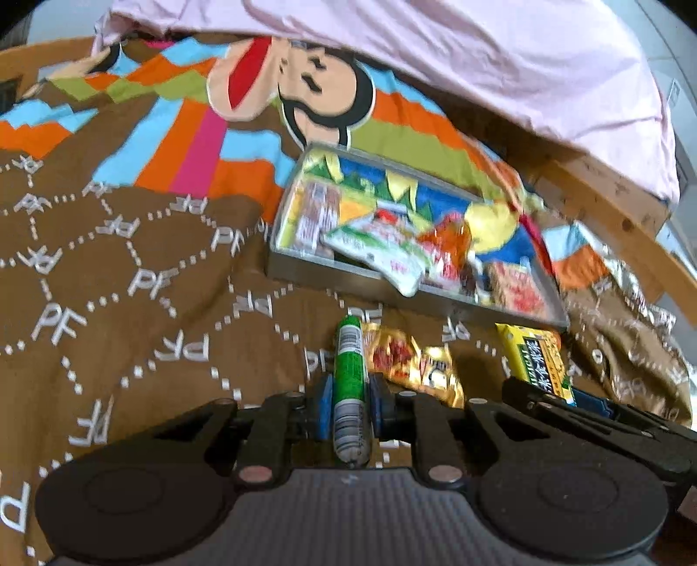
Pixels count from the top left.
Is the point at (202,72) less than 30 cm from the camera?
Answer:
no
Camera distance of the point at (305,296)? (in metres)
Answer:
0.272 m
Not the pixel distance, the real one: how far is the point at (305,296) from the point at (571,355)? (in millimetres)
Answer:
319 mm
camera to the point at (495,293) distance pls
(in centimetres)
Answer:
35.7 cm
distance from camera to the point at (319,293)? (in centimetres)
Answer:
28.6 cm
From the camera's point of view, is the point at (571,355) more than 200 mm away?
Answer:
yes
